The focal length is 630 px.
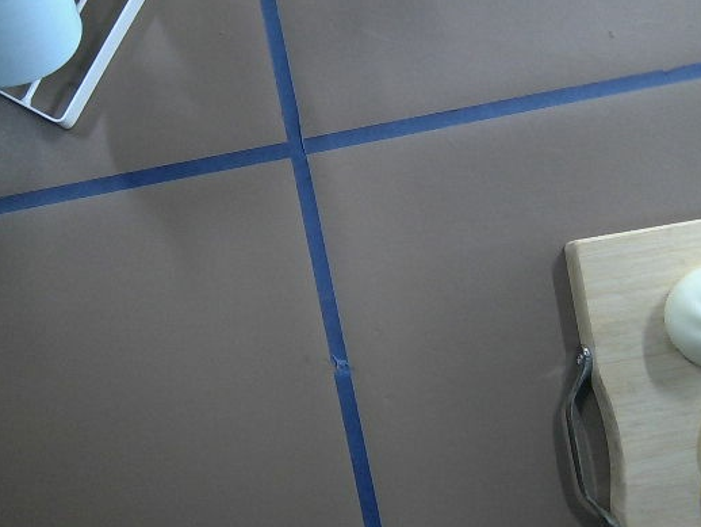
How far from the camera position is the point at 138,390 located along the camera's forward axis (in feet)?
1.215

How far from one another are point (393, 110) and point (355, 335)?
0.140 meters

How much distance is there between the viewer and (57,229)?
1.232 feet

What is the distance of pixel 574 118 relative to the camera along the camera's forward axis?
1.297 ft

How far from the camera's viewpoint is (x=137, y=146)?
382 mm

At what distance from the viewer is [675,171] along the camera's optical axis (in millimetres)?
395

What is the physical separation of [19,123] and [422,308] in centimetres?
26.9

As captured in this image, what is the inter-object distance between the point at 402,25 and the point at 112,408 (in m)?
0.293

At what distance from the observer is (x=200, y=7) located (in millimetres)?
391

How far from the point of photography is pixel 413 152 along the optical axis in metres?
0.389

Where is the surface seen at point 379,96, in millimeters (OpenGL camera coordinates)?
(18, 103, -391)

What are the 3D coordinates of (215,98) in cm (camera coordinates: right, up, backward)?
(-8.3, 10.1, -38.6)

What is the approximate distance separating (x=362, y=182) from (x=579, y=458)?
21.2 cm

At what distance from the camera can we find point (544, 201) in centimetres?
39.0

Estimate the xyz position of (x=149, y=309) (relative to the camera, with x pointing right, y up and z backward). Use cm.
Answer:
(-12.1, -2.8, -37.5)

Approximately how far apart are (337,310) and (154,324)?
0.110m

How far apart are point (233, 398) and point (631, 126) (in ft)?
0.973

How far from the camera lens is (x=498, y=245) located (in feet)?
1.270
